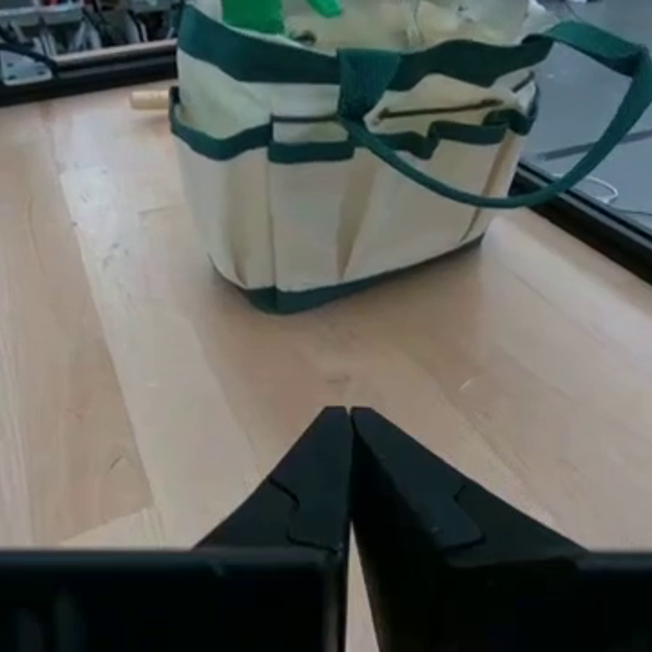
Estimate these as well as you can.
Identify whether the handle seen at (366,64) is left or right of the gripper in the image.
Answer: Right
How far must I translate sideways so my jaws align with the bag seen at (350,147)? Measure in cm.
Answer: Right: 1.7 cm
If I'm looking through this camera, how far away is the handle seen at (366,64)? Measure in cm.
Answer: 22.6 cm
